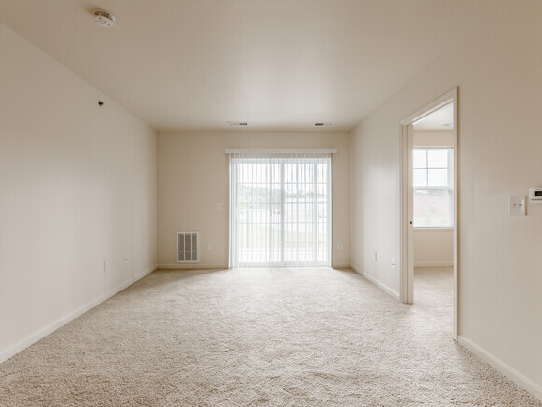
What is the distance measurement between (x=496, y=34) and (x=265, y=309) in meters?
3.09

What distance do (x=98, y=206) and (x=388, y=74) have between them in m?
3.56

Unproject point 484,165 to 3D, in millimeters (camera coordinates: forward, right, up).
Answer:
(2282, 1568, 276)

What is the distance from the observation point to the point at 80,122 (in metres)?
3.23

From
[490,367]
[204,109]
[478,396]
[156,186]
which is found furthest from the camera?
[156,186]

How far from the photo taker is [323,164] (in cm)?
562

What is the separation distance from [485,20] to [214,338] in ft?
10.6

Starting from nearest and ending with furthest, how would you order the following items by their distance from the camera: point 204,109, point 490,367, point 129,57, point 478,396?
point 478,396 < point 490,367 < point 129,57 < point 204,109

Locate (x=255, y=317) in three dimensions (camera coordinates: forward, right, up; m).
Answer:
(3.13, -0.16, -1.16)

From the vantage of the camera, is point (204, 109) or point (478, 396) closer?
point (478, 396)

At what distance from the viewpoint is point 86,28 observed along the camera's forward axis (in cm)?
233

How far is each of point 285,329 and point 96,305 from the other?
222cm

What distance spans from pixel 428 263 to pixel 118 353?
17.4ft

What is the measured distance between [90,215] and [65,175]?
61cm

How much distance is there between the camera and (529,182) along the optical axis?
1.89m

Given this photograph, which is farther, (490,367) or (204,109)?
(204,109)

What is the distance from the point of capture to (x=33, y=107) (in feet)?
8.37

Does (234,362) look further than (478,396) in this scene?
Yes

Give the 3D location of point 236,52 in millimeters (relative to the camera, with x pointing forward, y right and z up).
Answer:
(2722, -311, 1346)

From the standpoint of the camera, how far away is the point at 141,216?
4843 mm

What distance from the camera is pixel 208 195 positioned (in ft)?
18.1

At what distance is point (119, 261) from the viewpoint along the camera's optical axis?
410 centimetres

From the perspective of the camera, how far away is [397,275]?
3.74 metres
